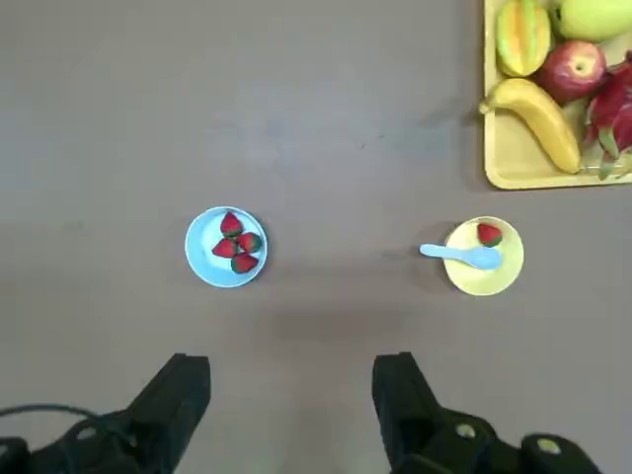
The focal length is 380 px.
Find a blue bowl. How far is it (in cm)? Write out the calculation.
Location: (201, 244)
Edge pixels: (226, 206), (226, 287)
Apparent size = 287 − 206 = 81 px
Physical size ≈ 12.0 cm
Depth = focal length × physical size ÷ apparent size = 380 × 12.0 ÷ 81 = 56.3 cm
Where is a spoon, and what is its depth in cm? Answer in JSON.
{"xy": [478, 259], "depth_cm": 58.1}
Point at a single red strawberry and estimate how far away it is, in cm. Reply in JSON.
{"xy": [489, 233], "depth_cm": 57.8}
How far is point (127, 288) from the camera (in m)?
0.614
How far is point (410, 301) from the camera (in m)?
0.622
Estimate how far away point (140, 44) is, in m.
0.562
